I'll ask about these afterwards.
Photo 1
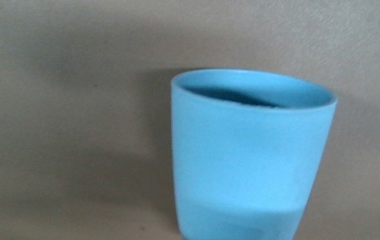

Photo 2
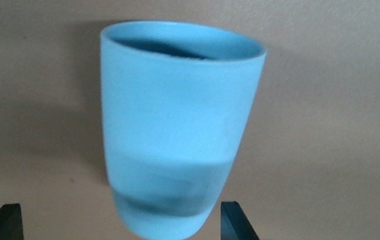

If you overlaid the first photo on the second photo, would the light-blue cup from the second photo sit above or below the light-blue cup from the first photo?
above
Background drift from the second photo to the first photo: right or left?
right
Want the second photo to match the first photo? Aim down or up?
up
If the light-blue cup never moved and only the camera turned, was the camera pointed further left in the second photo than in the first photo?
no
